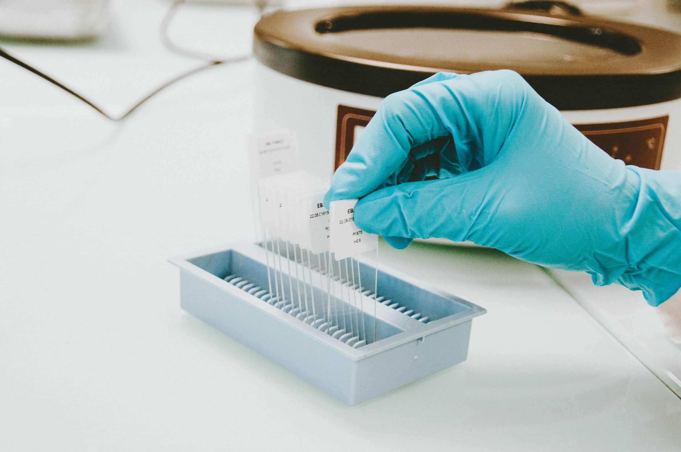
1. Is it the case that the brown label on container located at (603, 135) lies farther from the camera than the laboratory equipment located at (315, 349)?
Yes.
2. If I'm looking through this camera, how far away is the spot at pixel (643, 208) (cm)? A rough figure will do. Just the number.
44
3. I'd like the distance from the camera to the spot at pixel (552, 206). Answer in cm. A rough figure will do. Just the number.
43
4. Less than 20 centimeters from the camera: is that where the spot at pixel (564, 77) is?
No.
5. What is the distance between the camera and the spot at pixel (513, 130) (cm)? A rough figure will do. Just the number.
43
